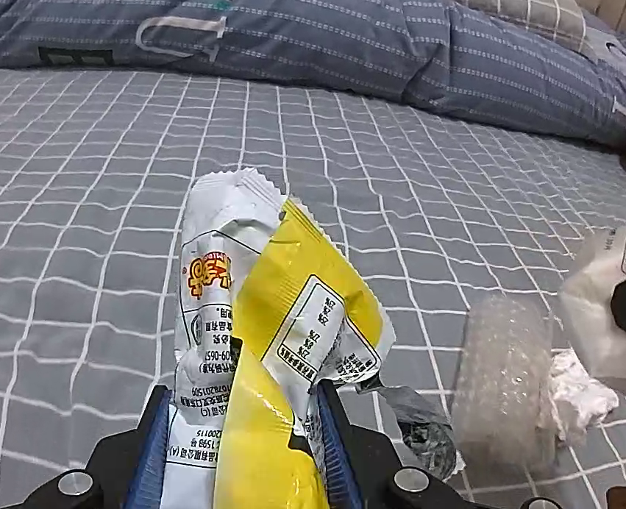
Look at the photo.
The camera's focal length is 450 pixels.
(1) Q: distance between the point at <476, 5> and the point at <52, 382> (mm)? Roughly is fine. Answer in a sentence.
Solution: The straight-line distance between the point at <476, 5> and the point at <52, 382> is 983 mm.
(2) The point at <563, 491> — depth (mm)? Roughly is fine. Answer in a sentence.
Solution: The camera depth at the point at <563, 491> is 239 mm.
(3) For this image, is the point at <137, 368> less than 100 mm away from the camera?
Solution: no
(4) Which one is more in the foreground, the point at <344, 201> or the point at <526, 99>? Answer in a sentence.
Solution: The nearer to the camera, of the point at <344, 201> and the point at <526, 99>, is the point at <344, 201>.
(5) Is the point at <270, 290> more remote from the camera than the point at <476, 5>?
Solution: no
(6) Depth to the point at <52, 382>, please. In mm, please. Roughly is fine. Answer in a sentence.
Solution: In camera coordinates, the point at <52, 382> has a depth of 231 mm.
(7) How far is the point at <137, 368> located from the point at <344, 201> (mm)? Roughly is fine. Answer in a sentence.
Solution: From the point at <137, 368> to the point at <344, 201> it is 283 mm.
